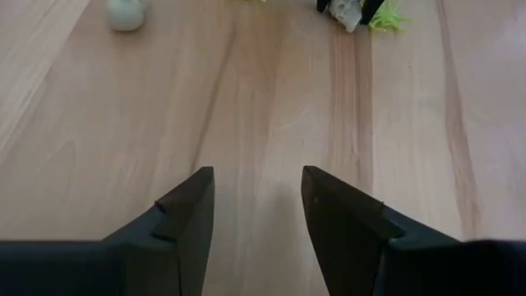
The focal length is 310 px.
(1) Measure how far the lime-green spider located at [388, 20] sits above or below the gripper's centerline in the wrist view. Give it in cm. Answer in JSON. Count up as positive.
Solution: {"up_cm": 5.1}
(2) Is the lime-green spider located at [388, 20] to your left, gripper-wise? Answer in JSON.
Solution: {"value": false}
(3) Compute the distance along the gripper's forward axis from the finger tips to the lime-green spider located at [388, 20]. Give it in cm. Answer in JSON.
Solution: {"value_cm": 8.3}
